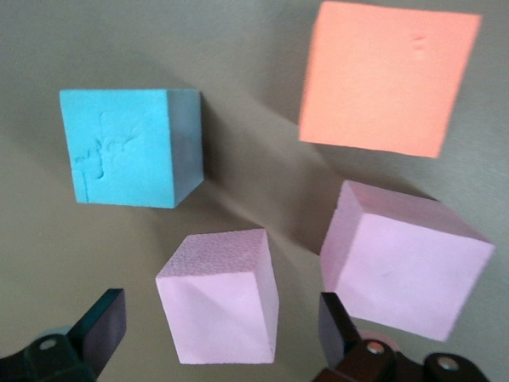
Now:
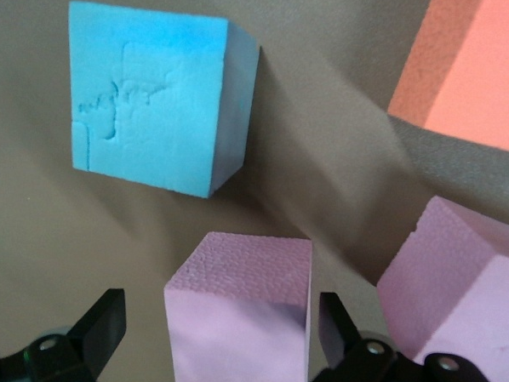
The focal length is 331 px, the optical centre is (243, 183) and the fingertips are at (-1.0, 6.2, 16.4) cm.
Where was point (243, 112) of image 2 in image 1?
[195, 142]
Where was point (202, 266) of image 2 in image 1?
[182, 260]
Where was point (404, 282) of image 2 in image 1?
[331, 246]
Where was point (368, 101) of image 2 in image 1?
[284, 120]
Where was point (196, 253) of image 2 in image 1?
[177, 252]
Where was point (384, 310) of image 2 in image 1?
[323, 270]
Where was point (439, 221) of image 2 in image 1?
[346, 198]
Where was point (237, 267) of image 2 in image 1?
[207, 256]
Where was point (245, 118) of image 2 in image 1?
[197, 146]
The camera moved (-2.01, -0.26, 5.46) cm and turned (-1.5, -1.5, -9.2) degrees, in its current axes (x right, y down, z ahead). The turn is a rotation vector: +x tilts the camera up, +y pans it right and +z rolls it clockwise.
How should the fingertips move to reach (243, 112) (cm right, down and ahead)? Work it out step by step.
Same point in image 1: (195, 142)
Lens distortion: small
Without the rotation = (195, 142) rotated by (1.5, 1.5, 9.2) degrees = (211, 127)
Shift in x = 211 - 243 = -32 px
Pixels from centre = 211 - 243 = -32 px
Depth = (focal length * move right - pixels from centre * move ahead) / shift = (331 * (-2.01) - (-32) * 5.46) / (-32) = (-665.31 - (-174.72)) / (-32) = -490.59 / (-32) = 15.3 cm
Right of the camera = (x - centre x) * depth / focal length = (243 - 243) * 15.3 / 331 = 0.0 cm
Down from the camera = (y - centre y) * depth / focal length = (112 - 183) * 15.3 / 331 = -3.3 cm
Offset = (right, down, depth) - fingertips = (0.0, -3.3, 15.3) - (-1.0, 6.2, 16.4) = (1.0, -9.5, -1.1) cm
Between the fingers? no
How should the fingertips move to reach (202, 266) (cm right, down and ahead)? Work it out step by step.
Same point in image 1: (182, 260)
Lens distortion: small
Without the rotation = (182, 260) rotated by (1.5, 1.5, 9.2) degrees = (180, 241)
Shift in y = 241 - 266 = -25 px
Pixels from centre = 241 - 183 = 58 px
Depth = (focal length * move down - pixels from centre * move ahead) / shift = (331 * (-0.26) - 58 * 5.46) / (-25) = (-86.06 - 316.68) / (-25) = -402.74 / (-25) = 16.1 cm
Right of the camera = (x - centre x) * depth / focal length = (202 - 243) * 16.1 / 331 = -2.0 cm
Down from the camera = (y - centre y) * depth / focal length = (266 - 183) * 16.1 / 331 = 4.0 cm
Offset = (right, down, depth) - fingertips = (-2.0, 4.0, 16.1) - (-1.0, 6.2, 16.4) = (-1.0, -2.2, -0.3) cm
Between the fingers? no
